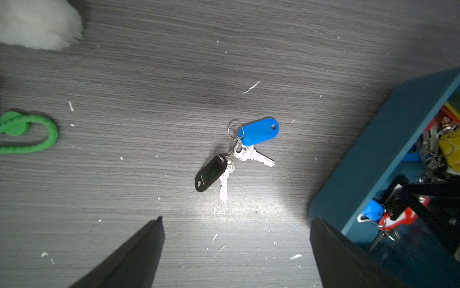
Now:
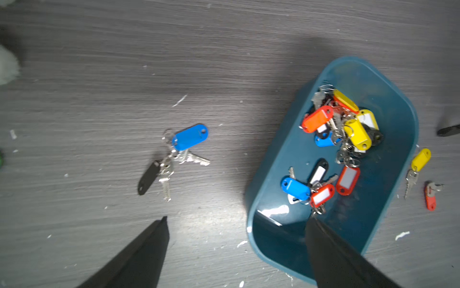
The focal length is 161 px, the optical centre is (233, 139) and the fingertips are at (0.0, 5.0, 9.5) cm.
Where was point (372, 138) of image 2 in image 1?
out of view
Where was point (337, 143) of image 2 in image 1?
[425, 159]
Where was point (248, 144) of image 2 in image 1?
[320, 148]
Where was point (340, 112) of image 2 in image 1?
[438, 123]
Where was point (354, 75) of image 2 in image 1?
out of view
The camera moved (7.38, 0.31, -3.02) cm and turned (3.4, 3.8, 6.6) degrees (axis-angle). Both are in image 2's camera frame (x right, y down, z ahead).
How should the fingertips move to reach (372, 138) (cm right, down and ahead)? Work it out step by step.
In image 1: out of view, so can't triangulate
Depth ≈ 24.3 cm
Right of the camera = (x - centre x) · depth / focal length = (372 - 233) · 24.3 / 161 = 21.0 cm
Down from the camera = (y - centre y) · depth / focal length = (138 - 139) · 24.3 / 161 = -0.2 cm
Offset = (right, down, depth) - fingertips = (21.0, -0.2, 24.3) - (0.0, 5.0, 9.5) = (21.0, -5.2, 14.8) cm
Would closing now pinch that exact spot? no
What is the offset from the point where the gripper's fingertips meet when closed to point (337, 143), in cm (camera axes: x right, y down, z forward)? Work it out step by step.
In image 1: (425, 159)
Lens distortion: small
With the camera's turn undone = (425, 159) rotated by (-3.4, -3.8, -6.6) degrees = (403, 147)
Shift in x = 403 - 337 = 66 px
Pixels from centre = 403 - 233 = 170 px
Depth = (focal length · move right - pixels from centre · move ahead) / shift = (161 · 7.38 - 170 · (-3.02)) / 66 = (1188.18 - (-513.4)) / 66 = 1701.58 / 66 = 25.8 cm
Right of the camera = (x - centre x) · depth / focal length = (337 - 233) · 25.8 / 161 = 16.7 cm
Down from the camera = (y - centre y) · depth / focal length = (143 - 139) · 25.8 / 161 = 0.6 cm
Offset = (right, down, depth) - fingertips = (16.7, 0.6, 25.8) - (0.0, 5.0, 9.5) = (16.7, -4.4, 16.3) cm
Would closing now pinch that exact spot? no
